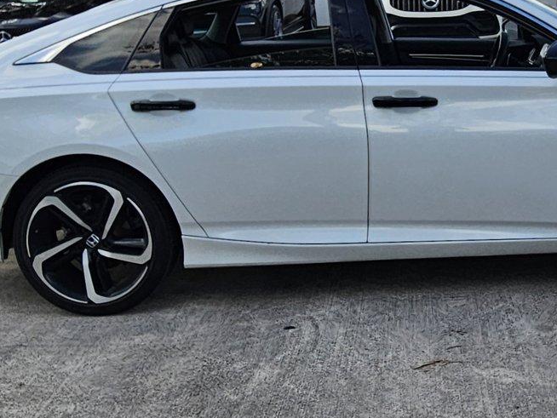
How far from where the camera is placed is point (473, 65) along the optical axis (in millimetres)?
4862

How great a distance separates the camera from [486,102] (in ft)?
15.5

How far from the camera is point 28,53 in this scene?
17.0 feet

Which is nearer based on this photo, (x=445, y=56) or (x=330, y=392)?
(x=330, y=392)

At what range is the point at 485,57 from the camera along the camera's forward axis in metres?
4.90

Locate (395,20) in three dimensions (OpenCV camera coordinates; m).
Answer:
(0.54, -0.88, 5.04)

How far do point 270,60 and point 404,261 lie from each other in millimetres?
1375

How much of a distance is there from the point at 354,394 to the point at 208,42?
1866 mm

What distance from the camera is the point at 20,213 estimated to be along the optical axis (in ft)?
16.7

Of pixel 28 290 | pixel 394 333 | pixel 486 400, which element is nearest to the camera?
pixel 486 400

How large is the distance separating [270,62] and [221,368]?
142 cm

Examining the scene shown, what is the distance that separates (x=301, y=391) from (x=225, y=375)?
0.36 metres

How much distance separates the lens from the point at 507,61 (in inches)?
191

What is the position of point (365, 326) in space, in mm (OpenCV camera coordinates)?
(381, 507, 4762)

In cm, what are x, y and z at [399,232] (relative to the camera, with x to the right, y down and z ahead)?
(54, 11, 489)

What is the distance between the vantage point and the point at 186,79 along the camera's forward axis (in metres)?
4.96

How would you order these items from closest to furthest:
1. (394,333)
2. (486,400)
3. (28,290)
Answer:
(486,400) < (394,333) < (28,290)

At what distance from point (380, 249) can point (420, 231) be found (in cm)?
20

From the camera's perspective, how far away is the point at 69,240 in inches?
201

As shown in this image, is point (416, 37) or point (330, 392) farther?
point (416, 37)

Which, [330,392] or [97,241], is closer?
[330,392]

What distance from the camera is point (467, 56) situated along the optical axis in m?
4.91

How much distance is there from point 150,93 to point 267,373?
1407 millimetres
